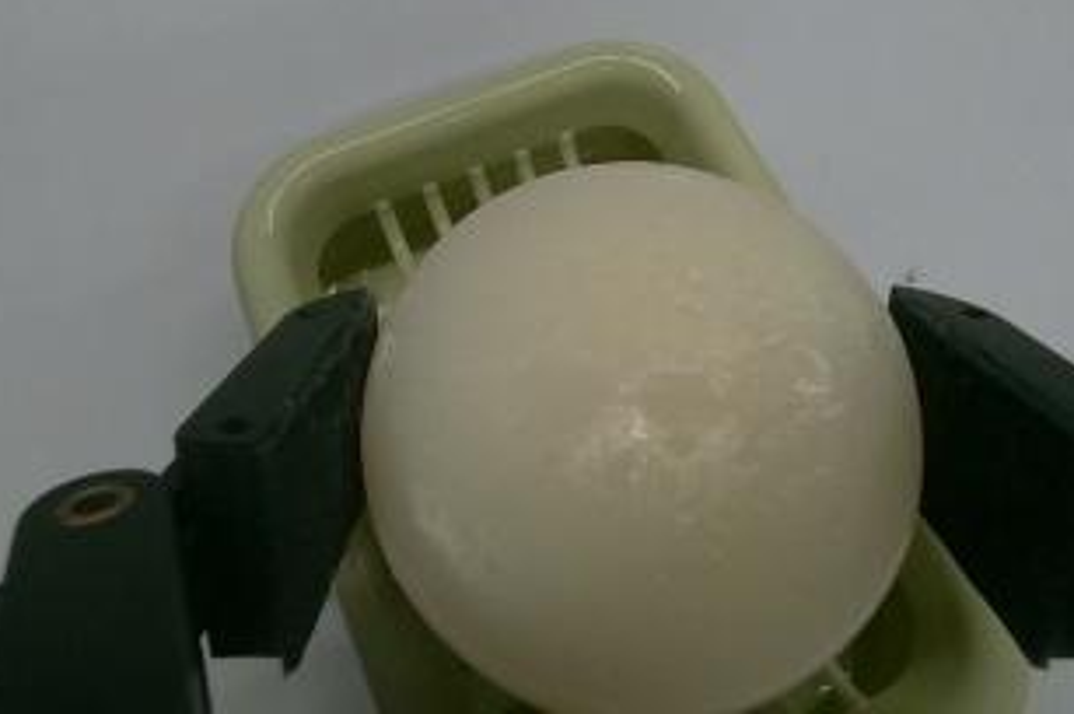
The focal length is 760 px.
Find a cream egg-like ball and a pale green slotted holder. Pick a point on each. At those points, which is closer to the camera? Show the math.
Cream egg-like ball: pixel (645, 411), depth ≈ 7.5 cm
Pale green slotted holder: pixel (365, 194), depth ≈ 12.8 cm
Comparison: 7.5 < 12.8
Closer to the camera: cream egg-like ball
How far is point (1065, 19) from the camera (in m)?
0.177
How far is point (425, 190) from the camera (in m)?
0.133
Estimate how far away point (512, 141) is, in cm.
13.3
